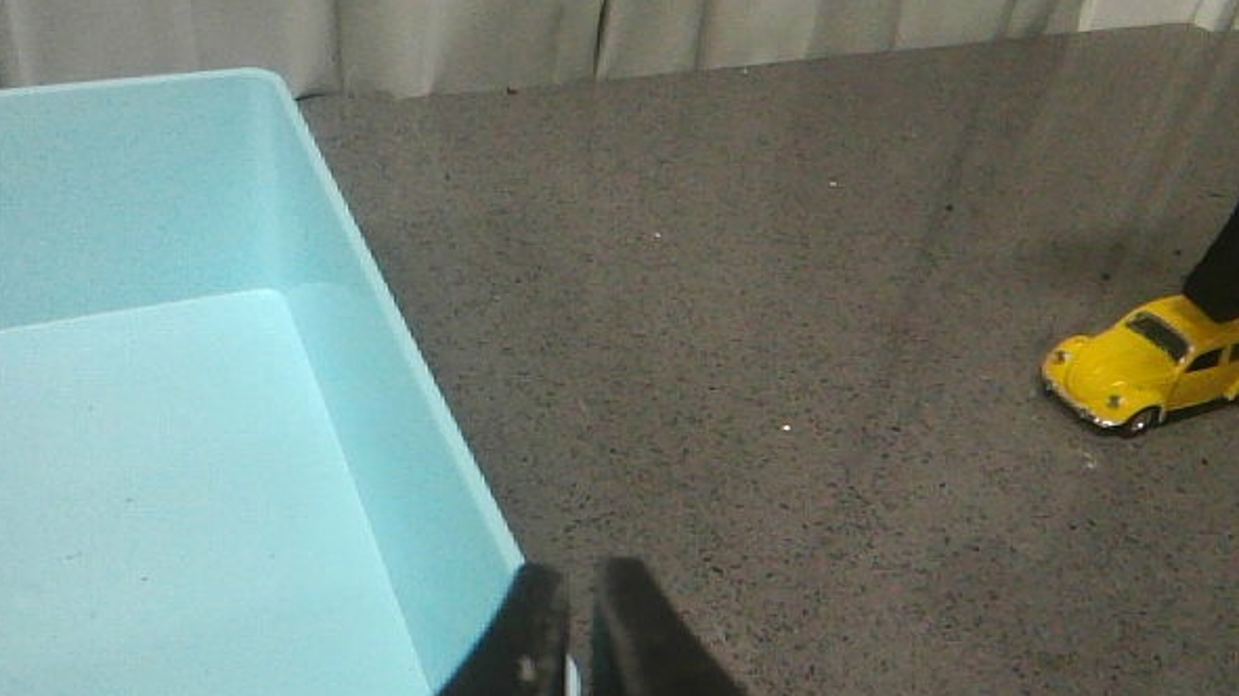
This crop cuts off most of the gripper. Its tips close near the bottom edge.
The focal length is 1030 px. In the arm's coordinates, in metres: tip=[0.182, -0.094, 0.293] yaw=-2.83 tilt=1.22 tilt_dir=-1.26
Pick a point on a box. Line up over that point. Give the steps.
Box: at (390, 382)
Going straight down, the gripper lands: below the image
Error right in the image ≈ -0.048 m
Error up in the image ≈ 0.163 m
Image right, in the arm's axes = (cos(yaw), sin(yaw)) = (cos(-2.83), sin(-2.83)) = (-0.952, -0.307)
Image up, in the arm's axes = (-sin(yaw), cos(yaw)) = (0.307, -0.952)
Move = error right * image right + error up * image up = -0.048 * (-0.952, -0.307) + 0.163 * (0.307, -0.952) = (0.096, -0.140) m
New position = tip + move = (0.182, -0.094) + (0.096, -0.140) = (0.278, -0.234) m
Distance to move = sqrt(0.096^2 + (-0.140)^2) = 0.170 m
Lined up to begin with (within 0.02 m)? 0.170 >= 0.02, so no
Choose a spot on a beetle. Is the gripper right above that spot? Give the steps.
Beetle: at (1151, 361)
Going straight down, the gripper lands: below the image
Error right in the image ≈ 0.252 m
Error up in the image ≈ 0.278 m
Image right, in the arm's axes = (cos(yaw), sin(yaw)) = (cos(-2.83), sin(-2.83)) = (-0.952, -0.307)
Image up, in the arm's axes = (-sin(yaw), cos(yaw)) = (0.307, -0.952)
Move = error right * image right + error up * image up = 0.252 * (-0.952, -0.307) + 0.278 * (0.307, -0.952) = (-0.155, -0.342) m
New position = tip + move = (0.182, -0.094) + (-0.155, -0.342) = (0.027, -0.436) m
Distance to move = sqrt((-0.155)^2 + (-0.342)^2) = 0.375 m
Lined up (within 0.02 m)? 0.375 >= 0.02, so no
